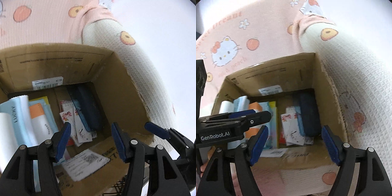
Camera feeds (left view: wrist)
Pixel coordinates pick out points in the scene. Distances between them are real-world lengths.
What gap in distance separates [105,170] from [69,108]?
0.199 meters

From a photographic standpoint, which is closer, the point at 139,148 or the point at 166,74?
the point at 139,148

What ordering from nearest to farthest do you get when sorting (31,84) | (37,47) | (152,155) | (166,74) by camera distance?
(152,155) < (37,47) < (31,84) < (166,74)

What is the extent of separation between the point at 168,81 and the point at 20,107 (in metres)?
0.416

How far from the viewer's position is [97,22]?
22.9 cm

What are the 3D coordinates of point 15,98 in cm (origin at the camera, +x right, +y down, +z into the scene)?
(-12.4, 0.0, 9.8)

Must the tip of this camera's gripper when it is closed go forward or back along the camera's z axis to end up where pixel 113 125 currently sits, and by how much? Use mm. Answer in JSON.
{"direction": "back", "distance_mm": 21}

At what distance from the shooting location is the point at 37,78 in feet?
0.524

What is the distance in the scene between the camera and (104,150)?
0.614ft

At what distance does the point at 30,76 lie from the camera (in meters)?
0.144

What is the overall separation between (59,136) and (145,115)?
184 mm

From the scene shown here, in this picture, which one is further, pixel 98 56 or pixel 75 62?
pixel 98 56

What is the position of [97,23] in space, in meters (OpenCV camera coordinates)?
(0.001, -0.246, 0.232)

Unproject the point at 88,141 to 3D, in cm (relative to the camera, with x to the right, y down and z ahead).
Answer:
(-2.7, 13.5, 26.2)

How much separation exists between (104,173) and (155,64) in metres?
0.308

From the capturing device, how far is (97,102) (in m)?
0.287

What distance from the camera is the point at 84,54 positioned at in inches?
7.12

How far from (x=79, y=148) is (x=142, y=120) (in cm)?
18.8

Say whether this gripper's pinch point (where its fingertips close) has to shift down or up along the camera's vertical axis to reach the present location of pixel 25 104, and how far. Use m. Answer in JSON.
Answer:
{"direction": "up", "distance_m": 0.029}

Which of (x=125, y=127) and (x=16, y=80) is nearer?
(x=16, y=80)

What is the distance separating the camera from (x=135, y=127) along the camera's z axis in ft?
0.693

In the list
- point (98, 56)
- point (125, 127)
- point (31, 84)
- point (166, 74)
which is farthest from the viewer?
point (166, 74)

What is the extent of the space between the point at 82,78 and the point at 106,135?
202 millimetres

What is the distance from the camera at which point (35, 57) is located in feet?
0.388

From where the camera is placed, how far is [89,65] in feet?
0.722

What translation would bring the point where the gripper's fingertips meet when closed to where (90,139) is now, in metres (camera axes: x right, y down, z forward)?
(-0.014, 0.086, 0.126)

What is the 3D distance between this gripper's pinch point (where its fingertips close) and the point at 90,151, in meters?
0.114
